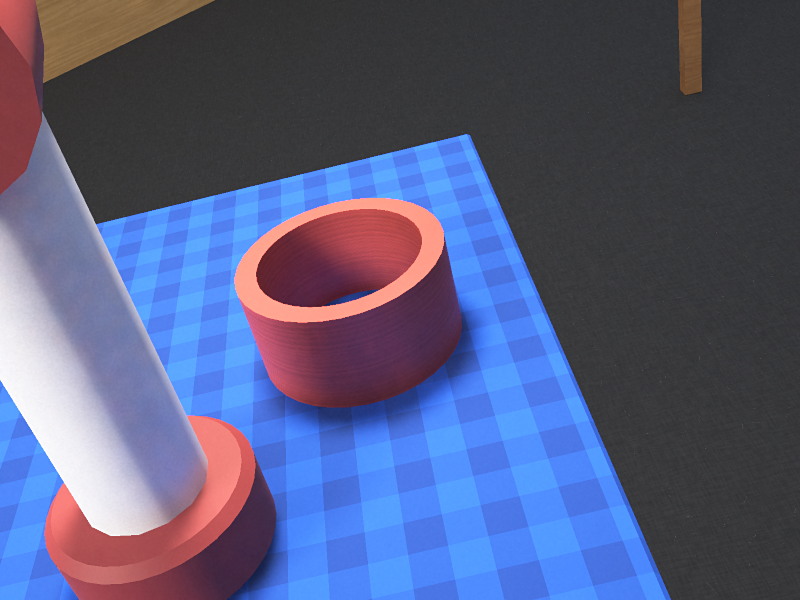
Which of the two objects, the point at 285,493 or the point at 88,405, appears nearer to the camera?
the point at 88,405

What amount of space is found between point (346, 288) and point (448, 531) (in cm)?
16.5

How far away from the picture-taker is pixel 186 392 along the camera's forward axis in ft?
1.383

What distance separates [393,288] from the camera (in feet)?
1.214

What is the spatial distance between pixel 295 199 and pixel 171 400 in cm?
26.8

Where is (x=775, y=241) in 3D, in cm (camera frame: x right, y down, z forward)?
(70.3, -11.0, 168.0)

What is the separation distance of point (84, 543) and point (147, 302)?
204mm

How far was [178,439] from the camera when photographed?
305mm

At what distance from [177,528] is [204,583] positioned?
0.84 inches

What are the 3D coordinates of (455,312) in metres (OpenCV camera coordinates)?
(0.025, 0.006, 0.405)

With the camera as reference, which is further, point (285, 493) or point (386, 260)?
point (386, 260)

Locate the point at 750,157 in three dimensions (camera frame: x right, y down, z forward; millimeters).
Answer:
(755, -307, 1932)

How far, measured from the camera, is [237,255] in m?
0.513

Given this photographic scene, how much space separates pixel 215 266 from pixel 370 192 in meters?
0.103

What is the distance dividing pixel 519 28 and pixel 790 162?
3.833 feet

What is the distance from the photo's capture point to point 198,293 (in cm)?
48.9

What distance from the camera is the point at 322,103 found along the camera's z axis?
8.694 ft

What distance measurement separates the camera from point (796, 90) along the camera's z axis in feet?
6.976

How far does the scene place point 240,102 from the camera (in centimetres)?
278.9

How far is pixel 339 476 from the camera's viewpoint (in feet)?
1.174

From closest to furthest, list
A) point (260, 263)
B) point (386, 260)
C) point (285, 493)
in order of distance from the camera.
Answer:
1. point (285, 493)
2. point (260, 263)
3. point (386, 260)

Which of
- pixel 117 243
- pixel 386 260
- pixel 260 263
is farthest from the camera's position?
pixel 117 243
